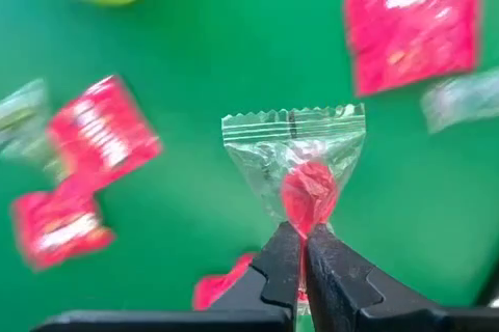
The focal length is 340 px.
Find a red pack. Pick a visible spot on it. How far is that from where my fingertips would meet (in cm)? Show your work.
Where the fingertips would meet: pixel (307, 241), depth ≈ 10.9 cm
Red pack: pixel (103, 136), depth ≈ 29.0 cm
Ahead = object depth - fingertip depth = 29.0 - 10.9 = 18.1 cm
Right of the fingertips ≈ -15.8 cm
Down from the fingertips ≈ -5.9 cm
Total distance = sqrt(ahead^2 + right^2 + down^2) = sqrt(18.1^2 + (-15.8)^2 + (-5.9)^2) = 24.7 cm
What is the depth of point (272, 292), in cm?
6.4
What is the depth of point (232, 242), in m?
0.297
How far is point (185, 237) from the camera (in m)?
0.301
